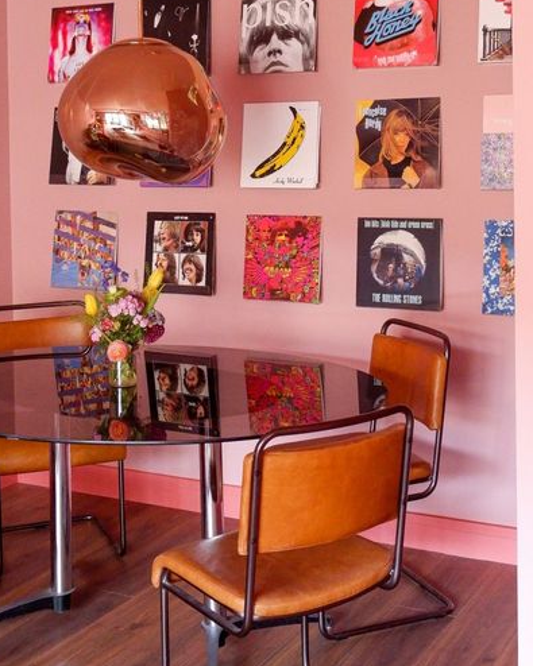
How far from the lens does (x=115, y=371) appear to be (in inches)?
129

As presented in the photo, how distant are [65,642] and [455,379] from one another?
1675 millimetres

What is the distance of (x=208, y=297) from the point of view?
4479 mm

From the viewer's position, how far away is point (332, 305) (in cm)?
418

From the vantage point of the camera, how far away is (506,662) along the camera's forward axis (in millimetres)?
3160

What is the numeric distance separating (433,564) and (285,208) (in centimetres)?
149

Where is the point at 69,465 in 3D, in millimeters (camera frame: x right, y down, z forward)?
(-638, 430, 3506)

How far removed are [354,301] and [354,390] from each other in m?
1.05

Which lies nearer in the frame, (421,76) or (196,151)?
(196,151)

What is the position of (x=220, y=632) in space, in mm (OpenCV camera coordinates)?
(-132, 873, 3148)

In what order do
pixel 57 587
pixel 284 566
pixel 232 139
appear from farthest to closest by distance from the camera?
pixel 232 139 > pixel 57 587 > pixel 284 566

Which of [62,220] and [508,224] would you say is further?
[62,220]

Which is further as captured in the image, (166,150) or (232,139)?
(232,139)

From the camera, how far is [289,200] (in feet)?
13.9

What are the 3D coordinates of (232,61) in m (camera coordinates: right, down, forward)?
(-0.14, -1.10, 4.30)

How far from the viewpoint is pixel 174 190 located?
4.49 m

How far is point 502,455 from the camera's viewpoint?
155 inches

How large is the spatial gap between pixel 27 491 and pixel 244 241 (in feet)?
5.18

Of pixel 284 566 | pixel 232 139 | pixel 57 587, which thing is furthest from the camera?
pixel 232 139

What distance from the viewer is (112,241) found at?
4674 millimetres

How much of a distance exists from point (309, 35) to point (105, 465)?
2071 mm

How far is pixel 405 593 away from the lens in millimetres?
3687

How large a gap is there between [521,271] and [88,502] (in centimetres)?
295
